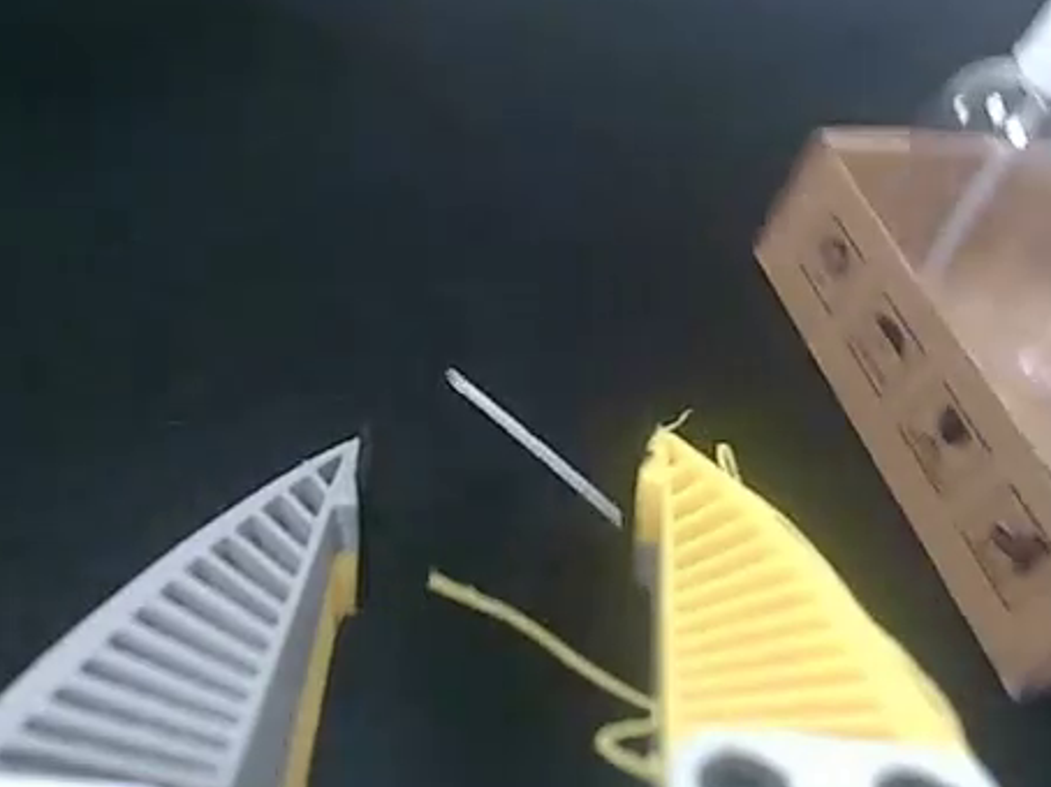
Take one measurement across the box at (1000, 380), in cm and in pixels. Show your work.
Actual size ≈ 13.5 cm
Edges: (1000, 200), (1000, 674)
Apparent size = 674 - 200 = 474 px
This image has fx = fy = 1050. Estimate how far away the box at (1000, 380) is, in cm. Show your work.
Distance = focal length × actual size / apparent size = 1050 × 13.5 / 474 = 29.9 cm
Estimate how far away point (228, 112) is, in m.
0.352
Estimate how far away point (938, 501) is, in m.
0.285
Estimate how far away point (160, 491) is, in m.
0.249
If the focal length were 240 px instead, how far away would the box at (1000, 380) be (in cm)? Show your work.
Distance = focal length × actual size / apparent size = 240 × 13.5 / 474 = 6.8 cm
